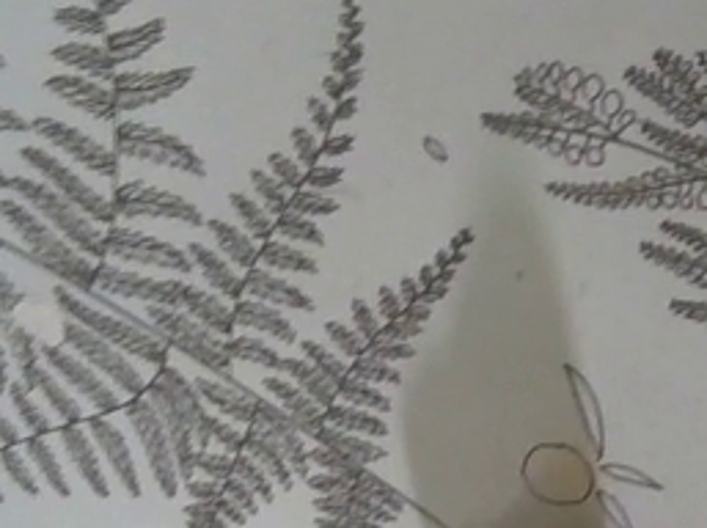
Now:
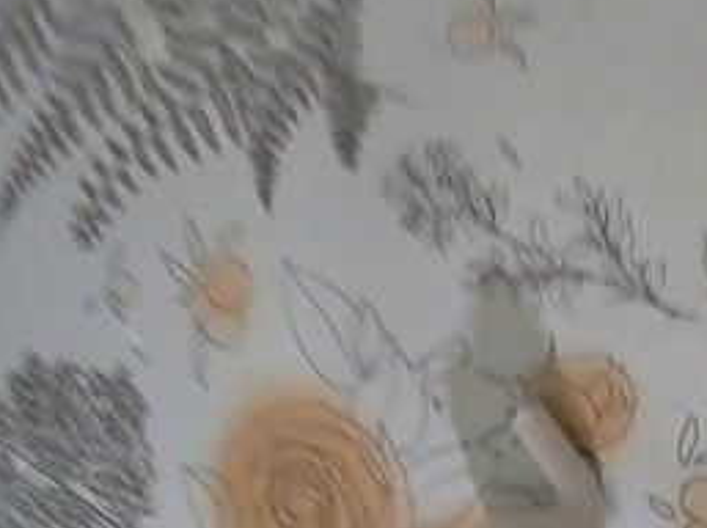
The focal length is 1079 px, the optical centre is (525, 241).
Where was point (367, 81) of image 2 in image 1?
[383, 474]
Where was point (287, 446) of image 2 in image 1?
out of view
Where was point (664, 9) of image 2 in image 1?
out of view
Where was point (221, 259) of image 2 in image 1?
out of view
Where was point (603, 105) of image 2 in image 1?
out of view
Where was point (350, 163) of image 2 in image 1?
out of view
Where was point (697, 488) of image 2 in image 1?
out of view
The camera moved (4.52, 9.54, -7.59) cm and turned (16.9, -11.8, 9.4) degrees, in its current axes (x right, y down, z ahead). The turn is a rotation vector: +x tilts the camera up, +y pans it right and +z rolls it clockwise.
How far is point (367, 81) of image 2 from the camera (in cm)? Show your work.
Match in image 1: (383, 474)
Lens distortion: small
With the camera's turn undone = (383, 474) rotated by (-16.9, 11.8, -9.4) degrees = (676, 844)
Shift in y = 844 − 81 = 763 px
Pixels from centre = 844 − 241 = 603 px
Depth = (focal length × move down − pixels from centre × move ahead) ÷ shift = (1079 × 9.54 − 603 × (-7.59)) ÷ 763 = (10293.66 − (-4576.77)) ÷ 763 = 14870.43 ÷ 763 = 19.5 cm
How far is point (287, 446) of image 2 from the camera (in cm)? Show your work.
Match in image 1: out of view, so can't triangulate
Depth by eye ≈ 20.0 cm
